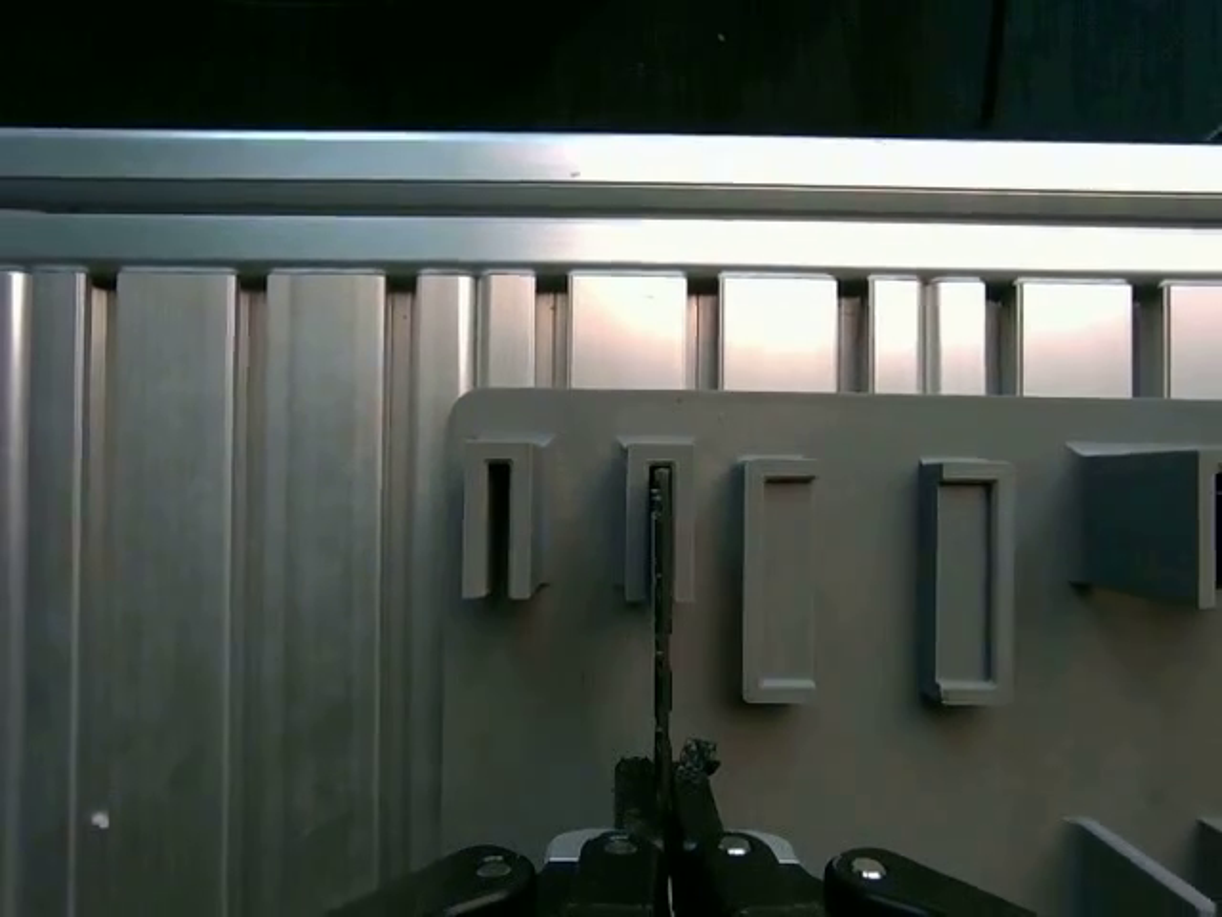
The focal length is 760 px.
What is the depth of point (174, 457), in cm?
19.5
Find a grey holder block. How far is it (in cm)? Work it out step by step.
Pixel: (965, 501)
Opposite edges: (966, 459), (966, 703)
Apparent size = 703 - 459 = 244 px
Actual size ~ 5.8 cm
Depth = focal length * actual size / apparent size = 760 * 5.8 / 244 = 18.1 cm
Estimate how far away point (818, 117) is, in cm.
98.6
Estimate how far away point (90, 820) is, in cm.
19.4
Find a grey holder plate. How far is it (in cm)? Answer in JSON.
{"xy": [948, 621], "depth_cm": 18.3}
